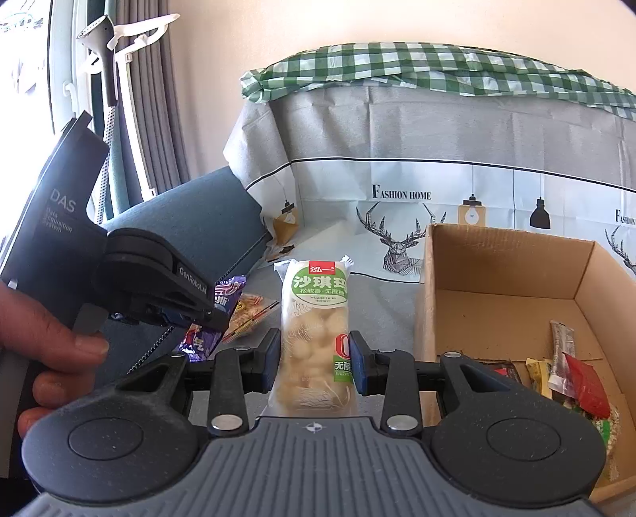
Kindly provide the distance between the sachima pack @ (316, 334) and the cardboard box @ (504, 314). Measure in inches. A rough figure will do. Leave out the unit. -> 13
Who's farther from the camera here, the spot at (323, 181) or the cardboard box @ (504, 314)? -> spot at (323, 181)
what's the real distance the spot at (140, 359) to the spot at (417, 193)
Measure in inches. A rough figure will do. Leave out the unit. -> 23
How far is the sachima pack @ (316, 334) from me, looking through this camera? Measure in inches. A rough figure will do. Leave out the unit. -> 5
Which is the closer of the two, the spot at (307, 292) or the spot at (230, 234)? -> spot at (307, 292)
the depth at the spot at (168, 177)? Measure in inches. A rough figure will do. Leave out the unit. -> 36
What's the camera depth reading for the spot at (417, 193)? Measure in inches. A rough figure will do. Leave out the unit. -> 23
